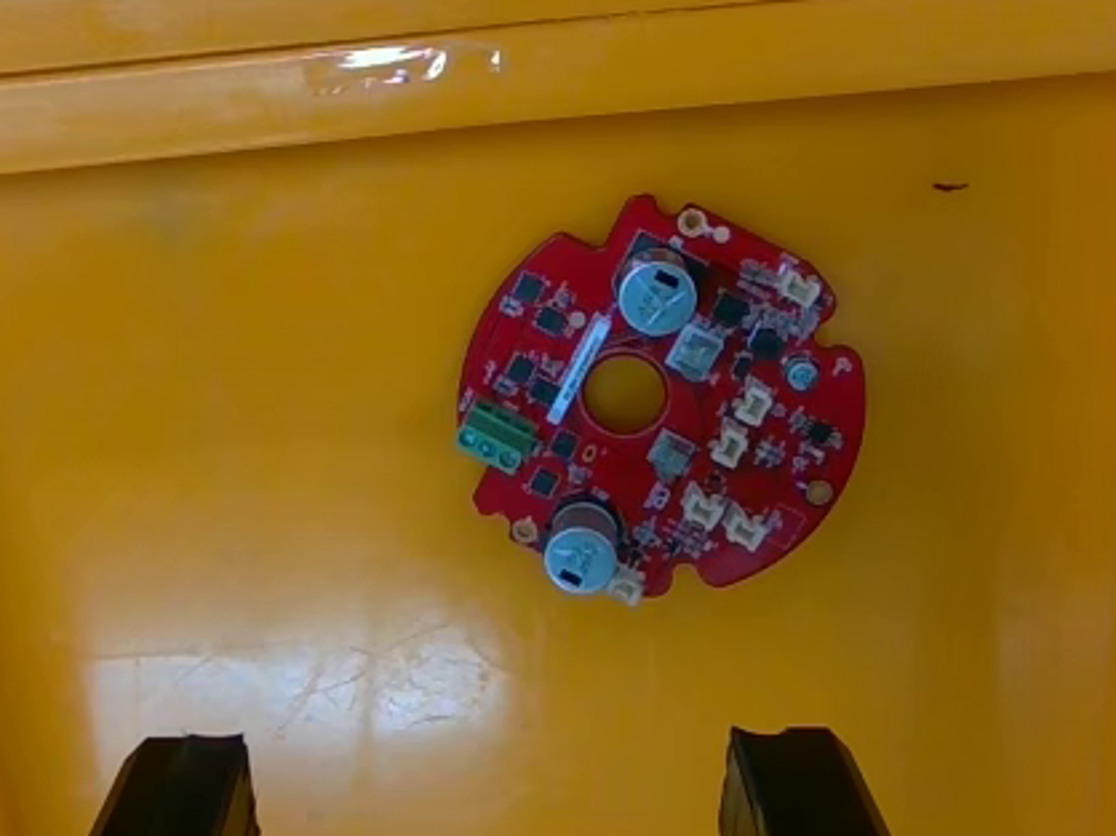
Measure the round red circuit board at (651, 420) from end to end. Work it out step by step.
True size ≈ 8.8 cm
Endpoints: (566, 585), (750, 233)
Size in the image = √((750 - 566)² + (585 - 233)²) = 397 px
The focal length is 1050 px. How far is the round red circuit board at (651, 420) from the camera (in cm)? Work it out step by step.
Depth = focal length × true size / size in the image = 1050 × 8.8 / 397 = 23.3 cm
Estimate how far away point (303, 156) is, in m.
0.233
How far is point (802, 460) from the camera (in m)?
0.239
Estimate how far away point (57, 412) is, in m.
0.251
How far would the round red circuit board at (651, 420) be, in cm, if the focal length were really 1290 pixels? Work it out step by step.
Depth = focal length × true size / size in the image = 1290 × 8.8 / 397 = 28.6 cm
